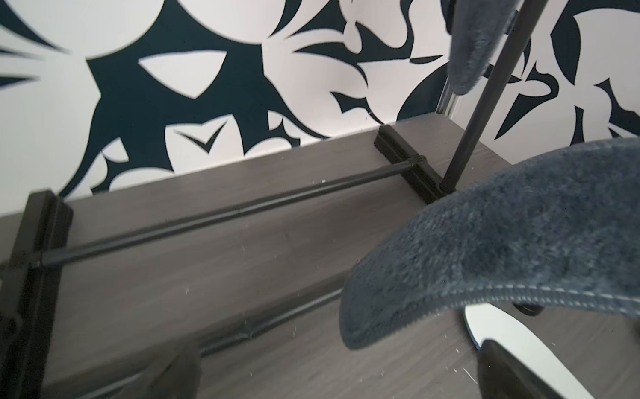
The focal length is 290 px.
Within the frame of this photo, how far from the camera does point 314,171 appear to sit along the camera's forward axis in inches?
20.58

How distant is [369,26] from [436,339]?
49.7 centimetres

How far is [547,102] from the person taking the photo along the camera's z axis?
55.4 centimetres

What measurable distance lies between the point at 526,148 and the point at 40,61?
0.831 meters

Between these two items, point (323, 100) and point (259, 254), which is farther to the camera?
point (323, 100)

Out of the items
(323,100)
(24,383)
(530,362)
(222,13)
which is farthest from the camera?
(323,100)

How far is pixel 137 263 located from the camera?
372 mm

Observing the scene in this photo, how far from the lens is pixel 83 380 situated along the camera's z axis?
11.19 inches

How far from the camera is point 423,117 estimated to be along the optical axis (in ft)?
2.286

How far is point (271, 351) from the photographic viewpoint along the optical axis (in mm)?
312

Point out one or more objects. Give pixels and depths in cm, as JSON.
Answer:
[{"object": "clothes rail", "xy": [406, 162], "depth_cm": 50.6}]

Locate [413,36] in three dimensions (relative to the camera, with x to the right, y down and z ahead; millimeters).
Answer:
(196, -316, 585)

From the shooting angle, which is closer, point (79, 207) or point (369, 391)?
point (369, 391)

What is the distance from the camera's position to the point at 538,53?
545 mm

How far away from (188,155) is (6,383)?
335 mm

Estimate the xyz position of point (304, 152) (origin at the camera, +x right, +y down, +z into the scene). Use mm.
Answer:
(-29, -87, 562)

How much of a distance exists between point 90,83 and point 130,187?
14.7cm

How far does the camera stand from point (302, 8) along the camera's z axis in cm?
45.5
